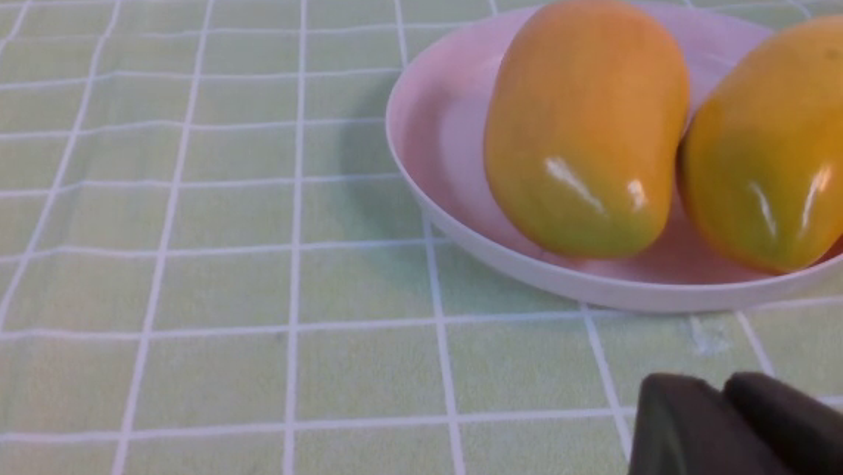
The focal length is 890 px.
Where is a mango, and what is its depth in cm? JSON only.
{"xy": [588, 99], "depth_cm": 28.0}
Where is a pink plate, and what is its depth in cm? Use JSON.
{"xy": [438, 103], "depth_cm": 37.5}
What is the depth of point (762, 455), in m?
0.089
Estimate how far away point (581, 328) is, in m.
0.284
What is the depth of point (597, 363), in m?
0.273
